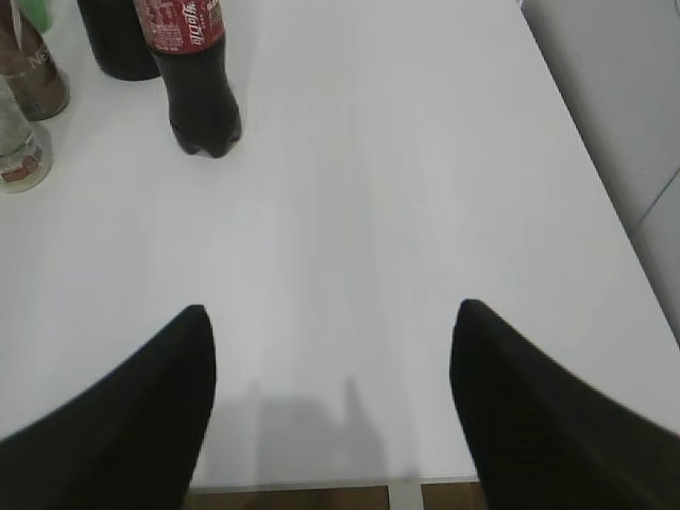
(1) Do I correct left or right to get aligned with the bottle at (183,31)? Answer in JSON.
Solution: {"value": "left"}
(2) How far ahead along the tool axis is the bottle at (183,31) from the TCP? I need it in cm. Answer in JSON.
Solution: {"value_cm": 29.6}
